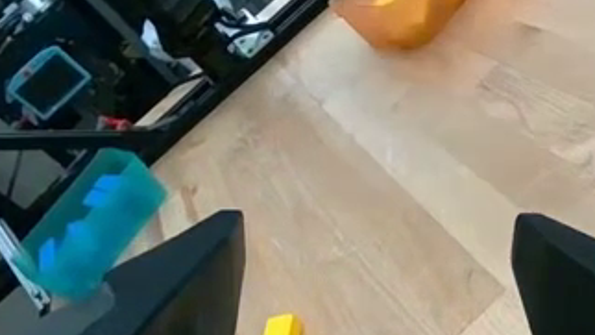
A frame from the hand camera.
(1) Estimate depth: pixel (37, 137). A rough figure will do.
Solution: roughly 81 cm
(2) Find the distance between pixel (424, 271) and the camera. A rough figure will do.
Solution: roughly 43 cm
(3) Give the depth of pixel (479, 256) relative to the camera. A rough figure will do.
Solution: roughly 40 cm
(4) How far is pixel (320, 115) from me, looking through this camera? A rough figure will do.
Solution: roughly 66 cm
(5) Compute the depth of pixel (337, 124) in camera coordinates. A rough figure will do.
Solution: roughly 63 cm
